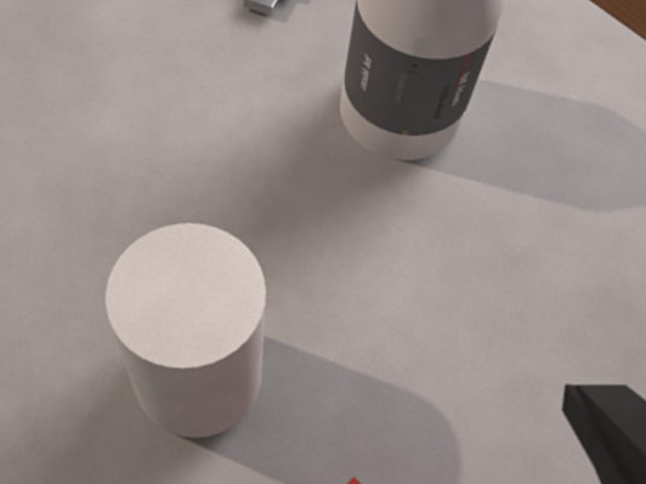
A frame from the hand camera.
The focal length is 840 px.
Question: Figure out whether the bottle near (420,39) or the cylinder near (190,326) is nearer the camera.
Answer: The cylinder.

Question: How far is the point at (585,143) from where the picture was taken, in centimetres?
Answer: Approx. 31.0 cm.

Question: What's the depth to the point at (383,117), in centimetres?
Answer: Approx. 28.1 cm.

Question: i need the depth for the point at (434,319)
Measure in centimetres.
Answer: Approx. 27.1 cm.

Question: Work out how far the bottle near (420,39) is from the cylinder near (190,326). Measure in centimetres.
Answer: Approx. 11.0 cm.

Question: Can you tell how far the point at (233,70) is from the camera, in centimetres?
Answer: Approx. 31.3 cm.

